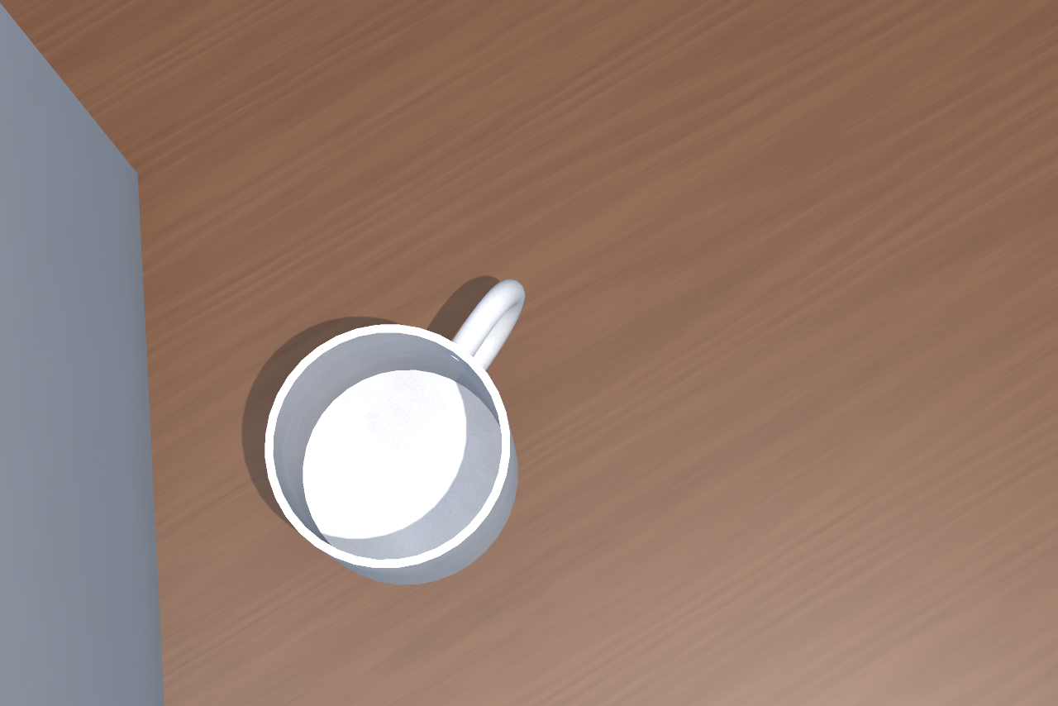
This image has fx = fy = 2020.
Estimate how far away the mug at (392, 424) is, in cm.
75.2
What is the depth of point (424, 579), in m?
0.772
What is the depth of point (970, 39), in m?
0.820
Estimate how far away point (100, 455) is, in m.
0.709
